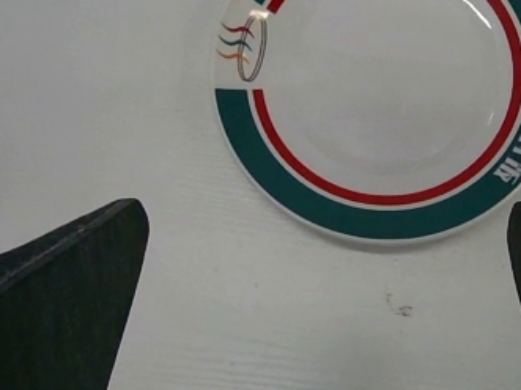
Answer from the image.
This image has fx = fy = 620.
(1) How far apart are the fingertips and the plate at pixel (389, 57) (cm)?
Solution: 23.0
